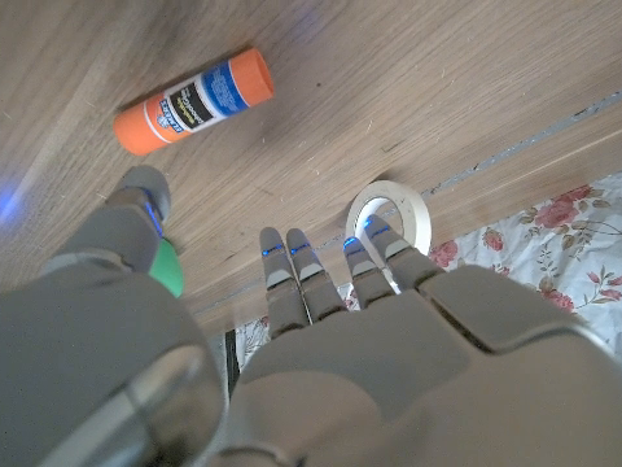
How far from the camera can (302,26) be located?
180mm

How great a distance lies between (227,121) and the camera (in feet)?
0.761

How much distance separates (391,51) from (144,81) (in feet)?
0.545

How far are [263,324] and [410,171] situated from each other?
29.13 inches

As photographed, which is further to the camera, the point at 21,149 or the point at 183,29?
the point at 21,149

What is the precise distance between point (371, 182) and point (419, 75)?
0.137 metres

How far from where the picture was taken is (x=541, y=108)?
0.285 m

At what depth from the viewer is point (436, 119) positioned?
0.273 meters

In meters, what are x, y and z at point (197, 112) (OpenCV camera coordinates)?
(-0.070, -0.070, 0.188)

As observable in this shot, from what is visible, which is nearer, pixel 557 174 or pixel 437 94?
pixel 437 94

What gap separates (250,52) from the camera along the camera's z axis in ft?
0.568

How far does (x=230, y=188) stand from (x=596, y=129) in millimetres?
441

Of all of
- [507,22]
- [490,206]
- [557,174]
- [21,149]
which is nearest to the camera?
[507,22]

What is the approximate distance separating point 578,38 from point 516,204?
0.336 meters

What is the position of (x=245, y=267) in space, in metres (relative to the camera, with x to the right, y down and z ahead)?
(-0.112, 0.056, 0.514)

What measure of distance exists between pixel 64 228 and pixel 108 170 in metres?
0.114

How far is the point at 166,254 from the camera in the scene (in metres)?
0.354

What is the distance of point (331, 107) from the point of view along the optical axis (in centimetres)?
23.8

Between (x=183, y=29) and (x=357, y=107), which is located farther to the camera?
(x=357, y=107)

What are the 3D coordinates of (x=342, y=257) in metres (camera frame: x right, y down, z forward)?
(0.064, 0.043, 0.564)

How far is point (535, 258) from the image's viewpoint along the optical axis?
49.8 centimetres

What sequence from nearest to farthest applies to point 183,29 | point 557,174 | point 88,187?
point 183,29
point 88,187
point 557,174

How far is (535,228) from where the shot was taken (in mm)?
511
